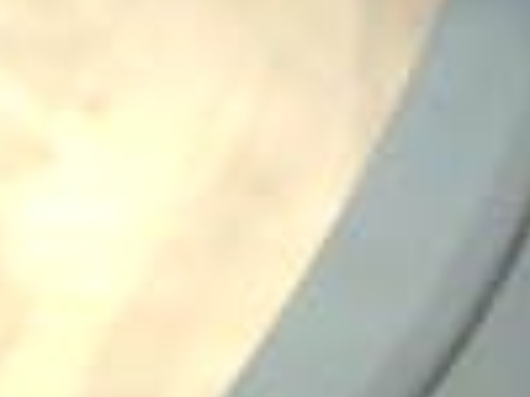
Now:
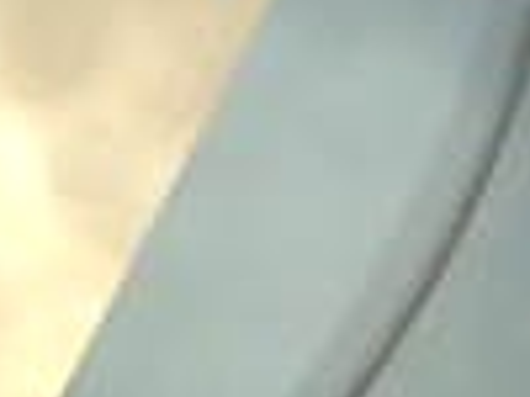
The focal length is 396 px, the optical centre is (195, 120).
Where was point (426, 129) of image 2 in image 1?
[512, 97]
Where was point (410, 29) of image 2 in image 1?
[492, 10]
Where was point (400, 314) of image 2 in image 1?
[496, 265]
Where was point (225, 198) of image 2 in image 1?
hidden
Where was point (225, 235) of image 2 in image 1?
hidden
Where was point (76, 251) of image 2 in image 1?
[341, 144]
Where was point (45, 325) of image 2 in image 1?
[298, 225]
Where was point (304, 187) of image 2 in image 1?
[402, 152]
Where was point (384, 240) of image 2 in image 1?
[480, 197]
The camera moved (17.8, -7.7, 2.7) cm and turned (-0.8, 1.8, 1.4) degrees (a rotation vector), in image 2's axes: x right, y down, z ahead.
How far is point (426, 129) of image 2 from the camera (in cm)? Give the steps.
Match in image 1: (512, 97)
Lens distortion: too large to triangulate
Depth by eye: about 59.0 cm
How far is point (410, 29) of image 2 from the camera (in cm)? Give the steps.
Match in image 1: (492, 10)
Lens distortion: too large to triangulate
Depth by eye: about 64.5 cm
